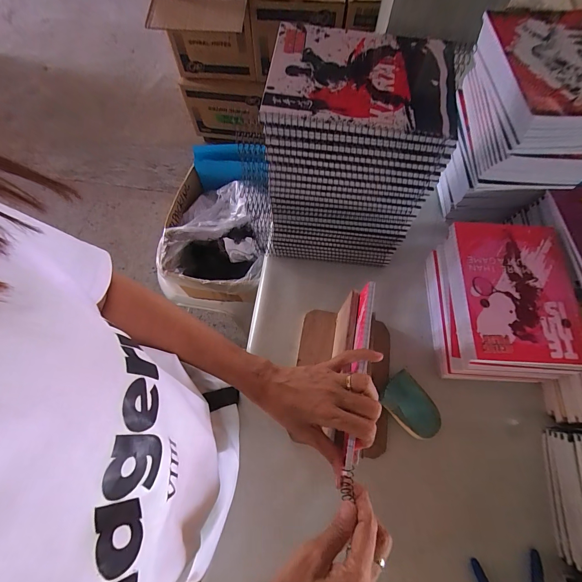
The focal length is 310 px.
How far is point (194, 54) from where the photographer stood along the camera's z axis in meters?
1.109

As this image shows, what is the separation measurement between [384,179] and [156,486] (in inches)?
14.36

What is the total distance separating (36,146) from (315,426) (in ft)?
6.137

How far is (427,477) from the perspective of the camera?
42.3cm

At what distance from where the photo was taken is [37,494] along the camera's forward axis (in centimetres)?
16.0

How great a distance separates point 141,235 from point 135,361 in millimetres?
1329

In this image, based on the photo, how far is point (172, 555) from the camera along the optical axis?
24.1 cm

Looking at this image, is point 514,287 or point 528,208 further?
point 528,208

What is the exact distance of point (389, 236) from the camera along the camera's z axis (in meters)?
0.453

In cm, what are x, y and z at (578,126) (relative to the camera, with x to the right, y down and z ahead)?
(33.7, -19.2, 36.4)

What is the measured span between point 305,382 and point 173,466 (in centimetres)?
14.5

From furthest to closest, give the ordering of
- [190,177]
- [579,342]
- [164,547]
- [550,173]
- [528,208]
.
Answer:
1. [190,177]
2. [528,208]
3. [550,173]
4. [579,342]
5. [164,547]

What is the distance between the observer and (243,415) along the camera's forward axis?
17.57 inches

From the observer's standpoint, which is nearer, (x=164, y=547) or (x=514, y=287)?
(x=164, y=547)

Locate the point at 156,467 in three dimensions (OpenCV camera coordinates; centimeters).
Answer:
(-10.0, 13.1, 23.1)

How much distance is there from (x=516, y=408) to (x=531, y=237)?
24.6cm

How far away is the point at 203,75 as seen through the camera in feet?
3.788

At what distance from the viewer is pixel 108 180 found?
57.23 inches

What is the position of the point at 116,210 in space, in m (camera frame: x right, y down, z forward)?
(-0.779, -0.360, 1.385)

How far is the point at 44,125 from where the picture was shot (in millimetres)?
1538

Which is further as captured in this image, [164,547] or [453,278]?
[453,278]

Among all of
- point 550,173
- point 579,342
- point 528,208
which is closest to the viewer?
point 579,342

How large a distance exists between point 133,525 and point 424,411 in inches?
14.52
